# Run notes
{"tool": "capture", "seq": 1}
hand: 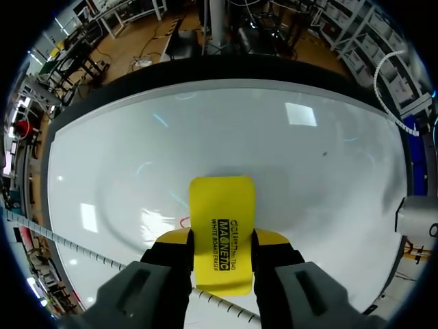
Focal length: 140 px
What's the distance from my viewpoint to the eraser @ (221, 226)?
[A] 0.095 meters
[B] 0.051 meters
[A] 0.095 meters
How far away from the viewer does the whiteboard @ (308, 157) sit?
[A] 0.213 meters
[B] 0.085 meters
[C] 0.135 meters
[C] 0.135 meters
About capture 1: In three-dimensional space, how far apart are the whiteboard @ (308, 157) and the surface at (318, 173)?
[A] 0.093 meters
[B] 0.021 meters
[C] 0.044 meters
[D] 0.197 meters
[B] 0.021 meters
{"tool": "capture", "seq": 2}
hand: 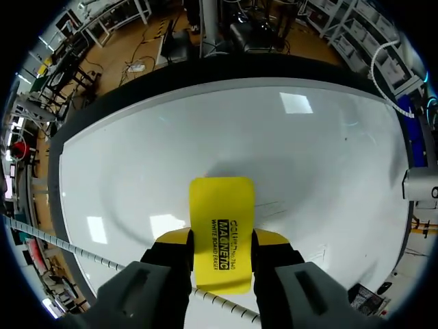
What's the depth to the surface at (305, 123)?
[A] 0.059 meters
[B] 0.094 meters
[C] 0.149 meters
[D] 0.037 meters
[C] 0.149 meters
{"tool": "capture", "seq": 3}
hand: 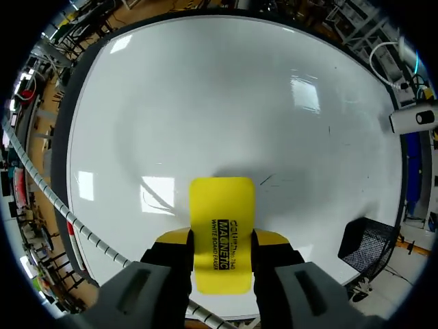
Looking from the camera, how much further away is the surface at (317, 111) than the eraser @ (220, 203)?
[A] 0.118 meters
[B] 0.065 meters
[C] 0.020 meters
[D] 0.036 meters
[B] 0.065 meters
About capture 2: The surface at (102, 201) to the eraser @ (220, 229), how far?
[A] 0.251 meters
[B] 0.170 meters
[B] 0.170 meters
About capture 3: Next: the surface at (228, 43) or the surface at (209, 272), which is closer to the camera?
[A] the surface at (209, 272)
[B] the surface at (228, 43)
[A] the surface at (209, 272)
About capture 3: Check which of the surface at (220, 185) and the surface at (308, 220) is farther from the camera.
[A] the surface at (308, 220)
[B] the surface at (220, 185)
[A] the surface at (308, 220)
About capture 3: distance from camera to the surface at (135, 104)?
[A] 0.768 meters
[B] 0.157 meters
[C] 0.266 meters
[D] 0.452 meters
[B] 0.157 meters
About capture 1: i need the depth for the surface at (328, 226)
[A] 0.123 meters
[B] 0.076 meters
[A] 0.123 meters
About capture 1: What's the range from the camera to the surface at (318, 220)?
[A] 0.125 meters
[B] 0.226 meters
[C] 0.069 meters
[A] 0.125 meters
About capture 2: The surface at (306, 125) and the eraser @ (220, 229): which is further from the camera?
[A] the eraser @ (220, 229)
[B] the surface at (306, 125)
[B] the surface at (306, 125)
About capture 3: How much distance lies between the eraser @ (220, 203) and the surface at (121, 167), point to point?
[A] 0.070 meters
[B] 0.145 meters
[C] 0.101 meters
[B] 0.145 meters
